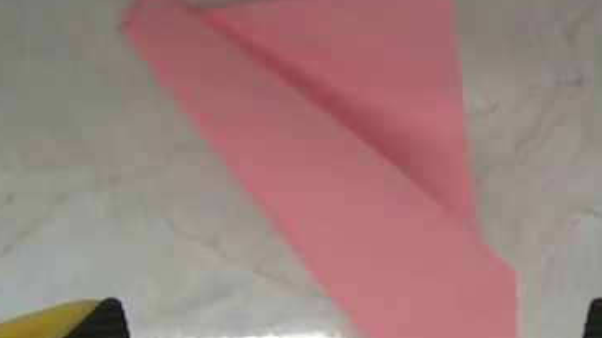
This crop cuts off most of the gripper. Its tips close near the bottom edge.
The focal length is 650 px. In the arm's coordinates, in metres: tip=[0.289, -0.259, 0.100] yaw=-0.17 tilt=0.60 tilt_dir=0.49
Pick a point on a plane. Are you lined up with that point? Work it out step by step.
Plane: pixel (360, 153)
Going straight down, the gripper lands at: (198, 201)
Gap right in the image ≈ 0.046 m
Gap up in the image ≈ 0.008 m
Image right, in the arm's axes = (cos(yaw), sin(yaw)) = (cos(-0.17), sin(-0.17)) = (0.986, -0.169)
Image up, in the arm's axes = (-sin(yaw), cos(yaw)) = (0.169, 0.986)
Move = gap right * image right + gap up * image up = 0.046 * (0.986, -0.169) + 0.008 * (0.169, 0.986) = (0.047, 0.000) m
Goal = tip + move = (0.289, -0.259) + (0.047, 0.000) = (0.336, -0.259) m
Length of the move = sqrt(0.047^2 + 0.000^2) = 0.047 m
Lined up (within 0.02 m)? 0.047 >= 0.02, so no
